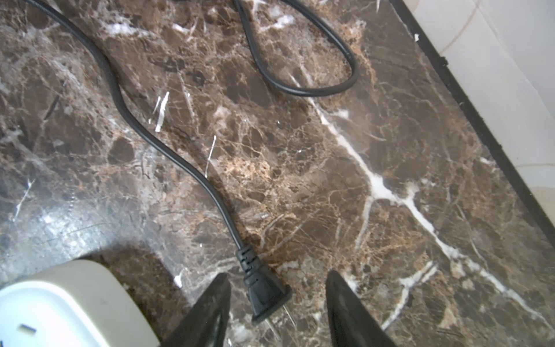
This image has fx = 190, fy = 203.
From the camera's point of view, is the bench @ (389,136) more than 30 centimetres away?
No
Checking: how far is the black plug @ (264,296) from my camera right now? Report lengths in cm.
Approximately 12.1 centimetres
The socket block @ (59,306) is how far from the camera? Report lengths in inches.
Approximately 3.6 inches
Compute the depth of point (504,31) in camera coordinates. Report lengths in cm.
Approximately 14.4 centimetres
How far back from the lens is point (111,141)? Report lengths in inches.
Approximately 4.9 inches
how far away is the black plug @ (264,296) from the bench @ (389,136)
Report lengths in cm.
Approximately 13.8 centimetres
